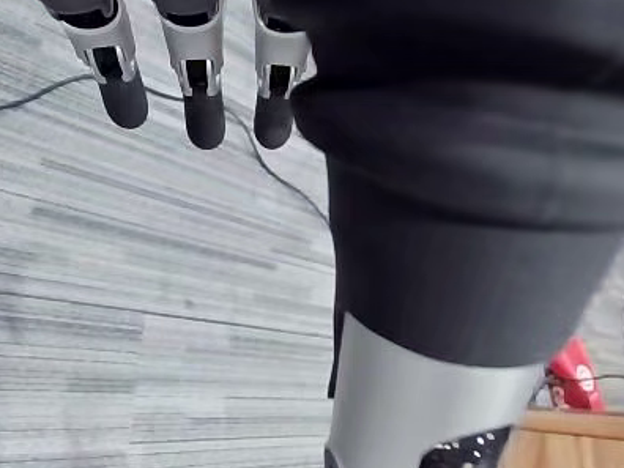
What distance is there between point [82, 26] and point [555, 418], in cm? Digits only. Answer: 126.6
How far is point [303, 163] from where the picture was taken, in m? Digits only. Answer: 0.918
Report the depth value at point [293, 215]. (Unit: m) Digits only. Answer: 0.882
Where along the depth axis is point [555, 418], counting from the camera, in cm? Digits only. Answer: 112.9
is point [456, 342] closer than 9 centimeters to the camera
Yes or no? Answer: Yes.
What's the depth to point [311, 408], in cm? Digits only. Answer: 84.5
